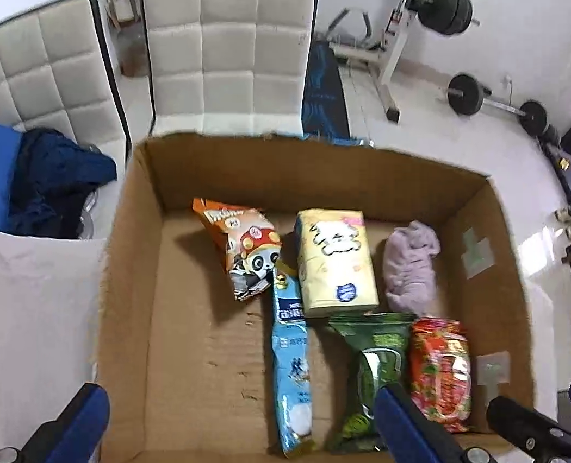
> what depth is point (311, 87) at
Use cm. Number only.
138
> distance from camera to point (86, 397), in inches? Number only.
3
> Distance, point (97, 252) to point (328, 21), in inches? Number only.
73
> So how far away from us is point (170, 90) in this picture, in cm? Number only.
78
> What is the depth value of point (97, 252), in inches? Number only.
12
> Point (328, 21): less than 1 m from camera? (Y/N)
N
